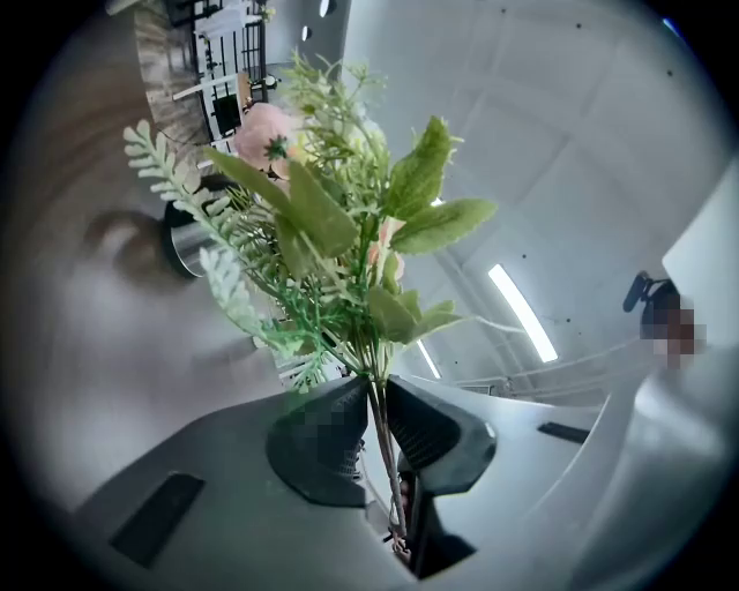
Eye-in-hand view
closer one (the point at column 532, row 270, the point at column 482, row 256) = point at column 532, row 270
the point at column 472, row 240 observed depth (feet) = 8.2
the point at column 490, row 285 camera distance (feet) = 8.1
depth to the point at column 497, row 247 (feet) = 7.2
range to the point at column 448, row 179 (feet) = 8.1
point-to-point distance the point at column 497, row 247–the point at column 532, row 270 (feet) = 2.0
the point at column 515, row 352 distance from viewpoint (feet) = 7.2
